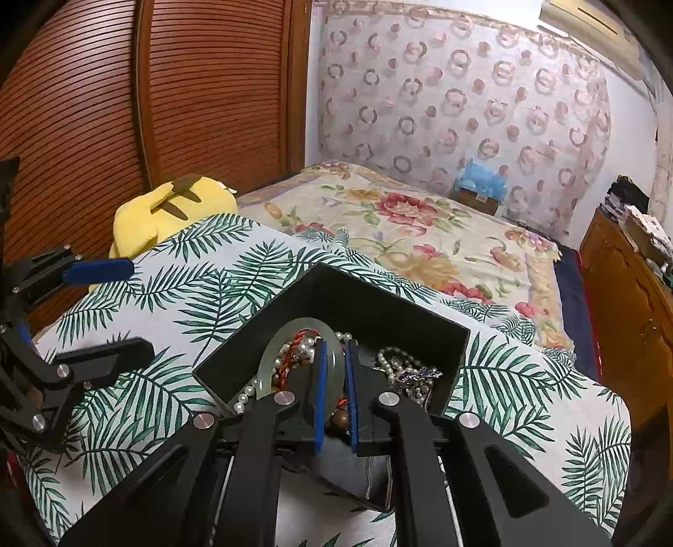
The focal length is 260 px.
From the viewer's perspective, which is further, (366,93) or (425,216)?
(366,93)

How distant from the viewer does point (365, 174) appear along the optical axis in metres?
1.26

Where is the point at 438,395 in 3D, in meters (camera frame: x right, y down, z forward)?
(0.064, 0.069, 0.141)

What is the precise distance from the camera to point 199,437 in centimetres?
5.7

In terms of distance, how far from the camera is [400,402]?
7.5 centimetres

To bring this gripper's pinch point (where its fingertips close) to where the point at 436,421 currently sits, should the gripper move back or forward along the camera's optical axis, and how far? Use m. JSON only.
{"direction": "back", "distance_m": 0.059}

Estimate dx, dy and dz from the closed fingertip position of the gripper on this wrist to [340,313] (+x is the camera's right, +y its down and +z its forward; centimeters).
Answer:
(0.3, -1.3, 8.2)

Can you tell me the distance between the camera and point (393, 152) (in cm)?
180.6

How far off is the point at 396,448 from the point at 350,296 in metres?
0.14

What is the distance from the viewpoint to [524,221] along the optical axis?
152.8cm

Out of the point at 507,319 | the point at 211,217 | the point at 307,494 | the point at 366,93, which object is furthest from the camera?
the point at 366,93

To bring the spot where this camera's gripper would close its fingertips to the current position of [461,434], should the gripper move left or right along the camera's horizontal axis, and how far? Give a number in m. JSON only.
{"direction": "right", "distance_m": 0.035}

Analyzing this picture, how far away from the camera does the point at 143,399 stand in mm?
157

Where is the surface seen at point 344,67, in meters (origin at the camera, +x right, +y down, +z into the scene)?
(0.074, -1.700, 1.513)

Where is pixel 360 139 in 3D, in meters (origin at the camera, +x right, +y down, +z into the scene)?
(0.206, -1.177, 1.866)

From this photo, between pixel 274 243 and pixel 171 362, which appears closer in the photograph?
pixel 171 362

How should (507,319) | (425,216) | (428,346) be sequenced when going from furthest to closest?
(425,216), (507,319), (428,346)

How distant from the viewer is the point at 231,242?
32.0 centimetres

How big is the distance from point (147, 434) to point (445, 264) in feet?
2.73

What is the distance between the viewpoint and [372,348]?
8.17 inches

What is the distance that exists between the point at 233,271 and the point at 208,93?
0.85m

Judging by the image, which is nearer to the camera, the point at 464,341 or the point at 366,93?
the point at 464,341

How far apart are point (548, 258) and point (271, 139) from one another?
4.592 feet

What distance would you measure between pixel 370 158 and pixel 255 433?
2.18 m

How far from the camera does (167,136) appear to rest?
2.040 feet

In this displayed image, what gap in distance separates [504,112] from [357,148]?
1.23 m

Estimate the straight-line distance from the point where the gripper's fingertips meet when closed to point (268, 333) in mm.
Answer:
69
